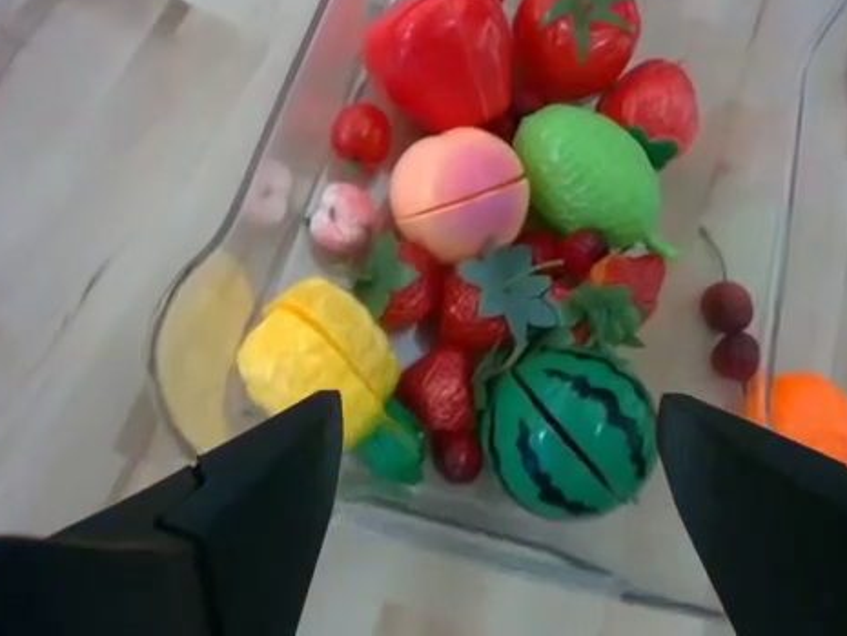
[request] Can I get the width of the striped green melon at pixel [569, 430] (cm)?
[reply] 5.7 centimetres.
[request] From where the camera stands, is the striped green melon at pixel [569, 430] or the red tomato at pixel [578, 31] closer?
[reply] The striped green melon.
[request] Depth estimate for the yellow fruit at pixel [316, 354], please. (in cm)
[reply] 18.5 centimetres.
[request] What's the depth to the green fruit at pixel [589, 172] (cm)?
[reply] 22.9 centimetres.
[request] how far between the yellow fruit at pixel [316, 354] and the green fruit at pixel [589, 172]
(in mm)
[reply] 126 millimetres.
